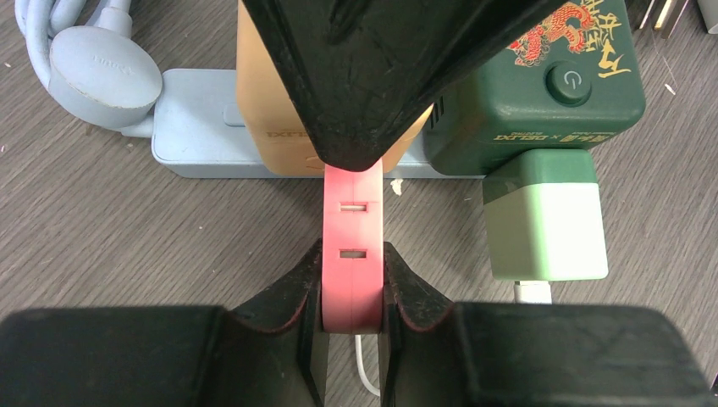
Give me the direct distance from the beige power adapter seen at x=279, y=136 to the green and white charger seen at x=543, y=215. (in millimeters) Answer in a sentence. The Euclidean distance from the beige power adapter seen at x=279, y=136 to the green and white charger seen at x=543, y=215 measures 88 mm.
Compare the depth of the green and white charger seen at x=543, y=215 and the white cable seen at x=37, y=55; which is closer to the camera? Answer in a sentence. The green and white charger seen at x=543, y=215 and the white cable seen at x=37, y=55 differ in depth, and the closer of them is the green and white charger.
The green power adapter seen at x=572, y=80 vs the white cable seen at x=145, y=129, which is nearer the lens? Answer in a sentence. Out of the green power adapter seen at x=572, y=80 and the white cable seen at x=145, y=129, closest to the camera is the green power adapter.
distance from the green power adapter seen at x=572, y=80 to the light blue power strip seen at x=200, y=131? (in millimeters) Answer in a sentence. Between the green power adapter seen at x=572, y=80 and the light blue power strip seen at x=200, y=131, the distance is 137 mm.
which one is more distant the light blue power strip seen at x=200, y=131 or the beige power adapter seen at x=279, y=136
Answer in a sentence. Given the light blue power strip seen at x=200, y=131 and the beige power adapter seen at x=279, y=136, the farther one from the lens is the light blue power strip.
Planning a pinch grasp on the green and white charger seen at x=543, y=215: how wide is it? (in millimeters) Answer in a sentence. Measured across, the green and white charger seen at x=543, y=215 comes to 40 mm.
